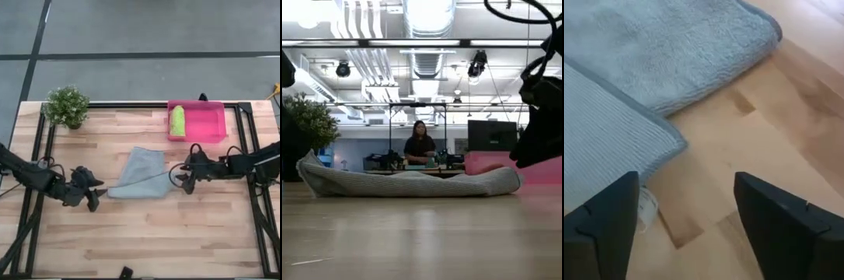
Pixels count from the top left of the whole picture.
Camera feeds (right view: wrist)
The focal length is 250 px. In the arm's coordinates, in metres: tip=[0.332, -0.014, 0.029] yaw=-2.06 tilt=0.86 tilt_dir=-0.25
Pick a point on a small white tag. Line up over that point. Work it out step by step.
Small white tag: pixel (645, 208)
Going straight down, the gripper lands at: (704, 203)
Offset right in the image ≈ -0.033 m
Offset up in the image ≈ -0.003 m
Image right, in the arm's axes = (cos(yaw), sin(yaw)) = (cos(-2.06), sin(-2.06)) = (-0.470, -0.883)
Image up, in the arm's axes = (-sin(yaw), cos(yaw)) = (0.883, -0.470)
Move = offset right × image right + offset up × image up = -0.033 × (-0.470, -0.883) + (-0.003) × (0.883, -0.470) = (0.013, 0.031) m
New position = tip + move = (0.332, -0.014) + (0.013, 0.031) = (0.345, 0.017) m
Length of the move = √(0.013² + 0.031²) = 0.034 m
Lined up before the move (within 0.02 m)? 0.034 ≥ 0.02, so no
